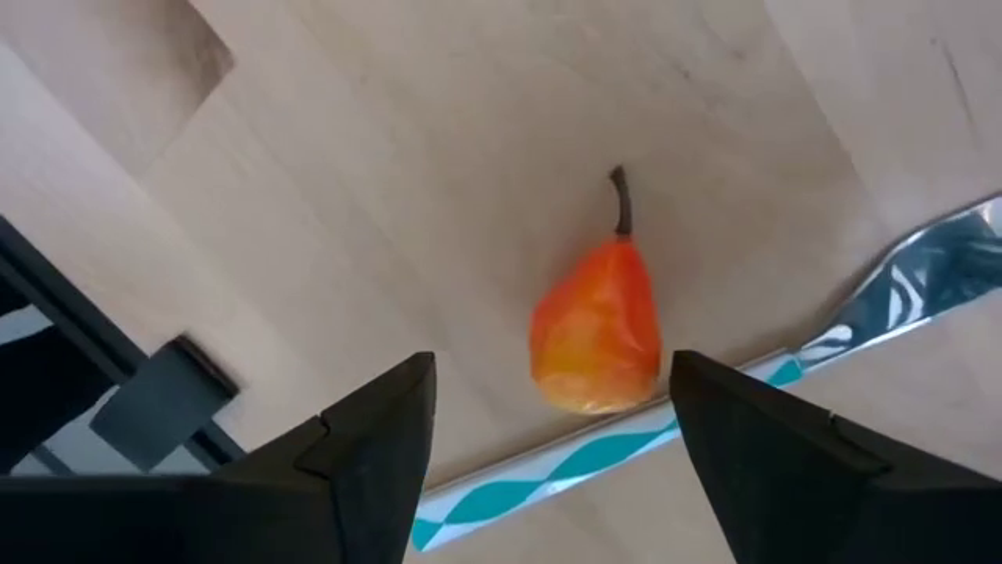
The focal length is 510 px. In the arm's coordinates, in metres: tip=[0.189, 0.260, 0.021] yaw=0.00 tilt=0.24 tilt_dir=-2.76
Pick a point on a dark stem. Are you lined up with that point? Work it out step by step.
Dark stem: at (623, 227)
Spot straight below the gripper: (553, 372)
Error right in the image ~ 0.012 m
Error up in the image ~ 0.025 m
Image right, in the arm's axes = (cos(yaw), sin(yaw)) = (cos(0.00), sin(0.00)) = (1.000, 0.000)
Image up, in the arm's axes = (-sin(yaw), cos(yaw)) = (0.000, 1.000)
Move = error right * image right + error up * image up = 0.012 * (1.000, 0.000) + 0.025 * (0.000, 1.000) = (0.012, 0.025) m
Goal = tip + move = (0.189, 0.260) + (0.012, 0.025) = (0.201, 0.285) m
Length of the move = sqrt(0.012**2 + 0.025**2) = 0.028 m
Lined up (within 0.02 m)? 0.028 >= 0.02, so no
